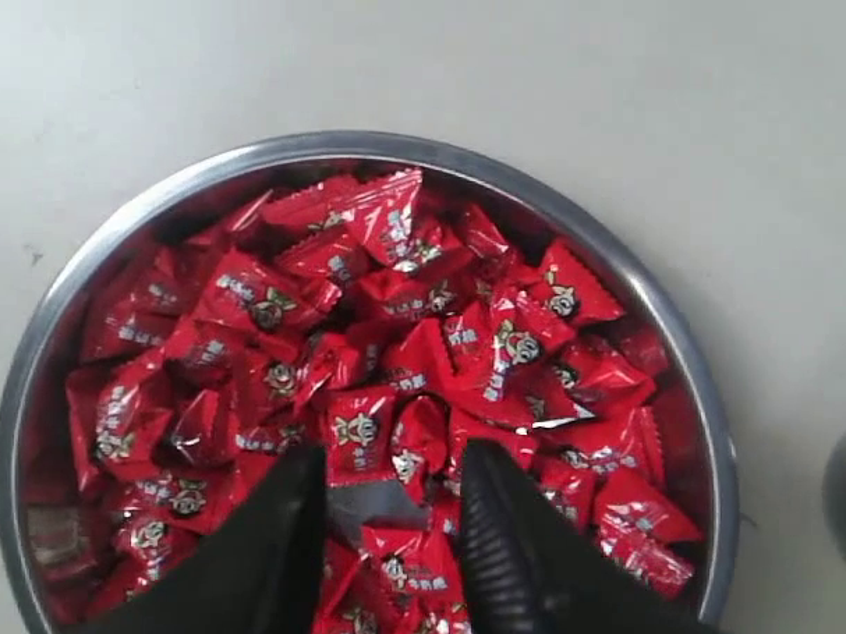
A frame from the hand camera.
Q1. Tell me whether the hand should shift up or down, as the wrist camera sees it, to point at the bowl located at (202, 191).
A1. Camera frame says up.

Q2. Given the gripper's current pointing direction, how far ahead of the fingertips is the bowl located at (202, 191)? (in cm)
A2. 11.1 cm forward.

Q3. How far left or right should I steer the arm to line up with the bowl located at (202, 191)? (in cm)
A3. Roughly 5.9 cm left.

